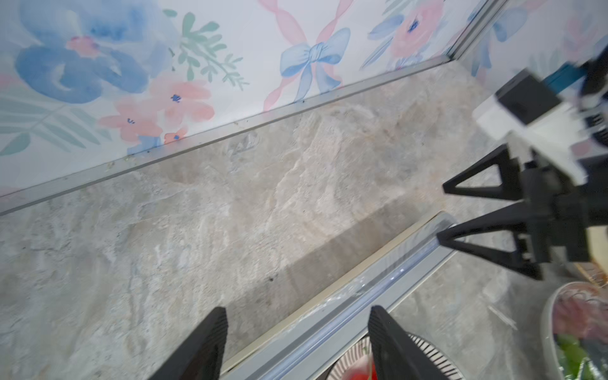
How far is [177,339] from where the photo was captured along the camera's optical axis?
24.2cm

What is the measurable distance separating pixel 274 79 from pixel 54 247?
14.54 inches

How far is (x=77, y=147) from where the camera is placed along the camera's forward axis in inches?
11.09

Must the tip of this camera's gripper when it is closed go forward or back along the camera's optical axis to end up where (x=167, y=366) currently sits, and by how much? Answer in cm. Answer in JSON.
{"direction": "back", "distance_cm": 3.3}

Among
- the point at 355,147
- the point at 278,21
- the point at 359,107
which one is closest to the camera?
the point at 278,21

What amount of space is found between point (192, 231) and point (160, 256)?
45 millimetres

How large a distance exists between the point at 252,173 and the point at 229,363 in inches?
8.91

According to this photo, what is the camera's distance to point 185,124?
34.5 centimetres

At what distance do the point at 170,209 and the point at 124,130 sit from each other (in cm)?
12.3

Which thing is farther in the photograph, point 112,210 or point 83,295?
point 112,210

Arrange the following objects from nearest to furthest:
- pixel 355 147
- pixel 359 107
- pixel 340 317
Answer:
1. pixel 340 317
2. pixel 355 147
3. pixel 359 107

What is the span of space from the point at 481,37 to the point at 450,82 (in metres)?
0.172

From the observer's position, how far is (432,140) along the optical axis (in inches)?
17.43

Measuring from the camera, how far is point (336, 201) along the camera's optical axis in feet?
1.134

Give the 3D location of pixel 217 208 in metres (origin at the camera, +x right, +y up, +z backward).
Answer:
(-0.118, -0.021, -0.307)

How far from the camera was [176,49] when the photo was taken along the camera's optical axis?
0.257m

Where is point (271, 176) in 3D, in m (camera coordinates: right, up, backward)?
(-0.046, 0.025, -0.342)

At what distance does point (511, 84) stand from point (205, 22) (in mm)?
313

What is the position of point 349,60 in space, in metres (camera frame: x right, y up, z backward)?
(0.103, 0.254, -0.437)

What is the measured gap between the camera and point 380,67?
50.8cm

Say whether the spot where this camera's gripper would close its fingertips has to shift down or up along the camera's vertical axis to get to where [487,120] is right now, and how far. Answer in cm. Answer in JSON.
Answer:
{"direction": "up", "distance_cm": 11.0}

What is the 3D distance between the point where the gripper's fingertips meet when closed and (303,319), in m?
0.145

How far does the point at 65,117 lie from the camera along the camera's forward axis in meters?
0.248

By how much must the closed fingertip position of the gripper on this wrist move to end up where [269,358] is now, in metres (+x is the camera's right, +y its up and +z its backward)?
(-0.028, -0.095, -0.104)

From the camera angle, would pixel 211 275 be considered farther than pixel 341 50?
No

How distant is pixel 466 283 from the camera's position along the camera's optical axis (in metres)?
0.333

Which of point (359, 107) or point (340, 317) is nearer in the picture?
point (340, 317)
